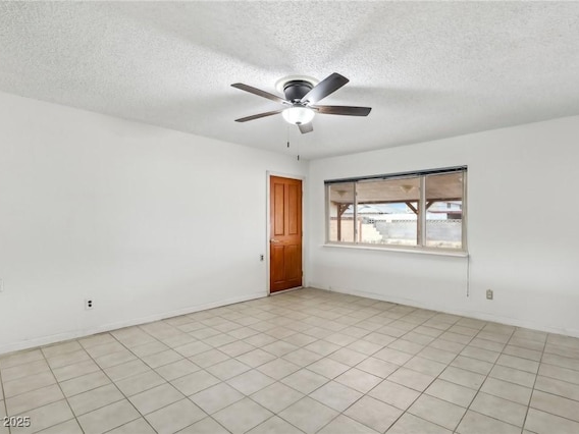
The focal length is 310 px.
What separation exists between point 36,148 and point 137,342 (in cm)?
222

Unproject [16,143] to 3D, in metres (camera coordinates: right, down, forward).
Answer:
(-2.63, -0.71, 3.12)

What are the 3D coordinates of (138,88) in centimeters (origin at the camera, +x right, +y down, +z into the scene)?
(-135, -116, 286)

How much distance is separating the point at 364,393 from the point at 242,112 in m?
2.90

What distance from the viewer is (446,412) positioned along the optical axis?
2102 millimetres

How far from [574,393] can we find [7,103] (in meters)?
5.42

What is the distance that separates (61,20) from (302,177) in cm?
434

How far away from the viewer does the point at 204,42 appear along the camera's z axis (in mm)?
2088

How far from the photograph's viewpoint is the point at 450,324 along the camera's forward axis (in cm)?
384

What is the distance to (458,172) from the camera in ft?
14.1

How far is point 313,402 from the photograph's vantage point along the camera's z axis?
224cm

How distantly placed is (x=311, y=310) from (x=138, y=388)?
2.52 meters

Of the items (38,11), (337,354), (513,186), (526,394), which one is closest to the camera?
(38,11)

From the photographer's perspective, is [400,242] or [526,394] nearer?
[526,394]

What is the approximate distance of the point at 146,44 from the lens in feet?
7.02

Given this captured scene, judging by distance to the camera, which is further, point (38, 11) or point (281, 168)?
point (281, 168)

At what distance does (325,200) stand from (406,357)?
3375 millimetres

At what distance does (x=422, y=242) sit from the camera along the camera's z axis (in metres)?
4.69

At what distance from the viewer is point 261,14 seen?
1.79 meters

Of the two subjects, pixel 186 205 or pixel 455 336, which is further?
pixel 186 205

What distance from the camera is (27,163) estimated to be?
10.4 feet

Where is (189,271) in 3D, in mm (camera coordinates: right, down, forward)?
(-1381, 752, 4387)

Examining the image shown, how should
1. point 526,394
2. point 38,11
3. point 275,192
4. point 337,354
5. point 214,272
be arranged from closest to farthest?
point 38,11 < point 526,394 < point 337,354 < point 214,272 < point 275,192
